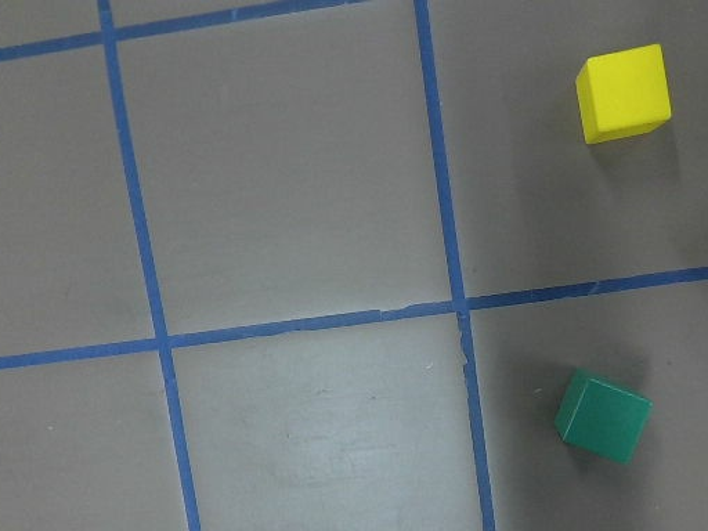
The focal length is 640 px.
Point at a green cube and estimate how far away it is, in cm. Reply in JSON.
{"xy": [602, 418], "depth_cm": 45.2}
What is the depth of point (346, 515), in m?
0.52
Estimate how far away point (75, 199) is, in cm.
50.4
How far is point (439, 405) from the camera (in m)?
0.51
